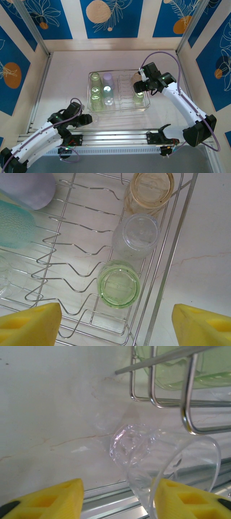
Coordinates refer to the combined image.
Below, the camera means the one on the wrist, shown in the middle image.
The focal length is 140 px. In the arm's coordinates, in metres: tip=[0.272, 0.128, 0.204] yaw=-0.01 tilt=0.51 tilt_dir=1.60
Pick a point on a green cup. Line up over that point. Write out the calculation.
Green cup: at (119, 286)
Where the gripper would land: (118, 288)
Offset right in the picture ≈ 0.001 m
Offset up in the picture ≈ 0.002 m
Picture right, in the arm's axes = (cos(yaw), sin(yaw)) = (cos(-0.01), sin(-0.01)) = (1.000, -0.010)
Picture up, in the arm's axes = (-sin(yaw), cos(yaw)) = (0.010, 1.000)
Move = offset right · picture right + offset up · picture up = 0.001 · (1.000, -0.010) + 0.002 · (0.010, 1.000) = (0.001, 0.002) m
Goal = tip + move = (0.272, 0.128) + (0.001, 0.002) = (0.273, 0.130) m
Length of the move = √(0.001² + 0.002²) = 0.002 m
Lined up to begin with (within 0.02 m)? 0.002 < 0.02, so yes
